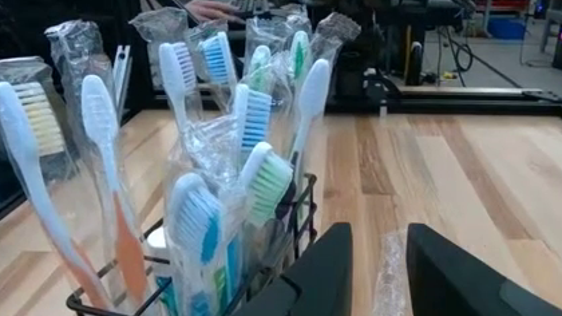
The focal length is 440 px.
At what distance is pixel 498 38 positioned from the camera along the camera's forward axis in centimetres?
506.9

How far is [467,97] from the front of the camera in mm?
769

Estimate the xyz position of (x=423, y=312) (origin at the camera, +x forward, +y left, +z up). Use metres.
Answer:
(0.085, -0.029, -0.031)

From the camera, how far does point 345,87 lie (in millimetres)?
736

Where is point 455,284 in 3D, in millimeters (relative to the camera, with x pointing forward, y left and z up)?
(68, -29, -21)

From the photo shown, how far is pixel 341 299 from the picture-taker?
7.5 centimetres

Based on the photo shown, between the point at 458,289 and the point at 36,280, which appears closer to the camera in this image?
the point at 458,289

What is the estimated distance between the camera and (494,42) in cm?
505.1

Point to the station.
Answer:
(206, 245)

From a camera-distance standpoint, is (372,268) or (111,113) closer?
(111,113)

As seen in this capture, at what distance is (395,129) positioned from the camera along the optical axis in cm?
66.4

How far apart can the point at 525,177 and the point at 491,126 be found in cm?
18.5

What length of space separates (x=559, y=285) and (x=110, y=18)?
0.726 meters

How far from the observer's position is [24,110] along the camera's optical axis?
0.586 ft

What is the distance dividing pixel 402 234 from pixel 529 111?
466 mm

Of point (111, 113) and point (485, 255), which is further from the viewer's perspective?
point (485, 255)

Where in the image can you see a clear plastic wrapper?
[387, 305]

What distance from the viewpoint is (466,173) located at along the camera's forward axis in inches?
20.45

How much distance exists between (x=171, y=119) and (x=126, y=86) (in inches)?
3.89
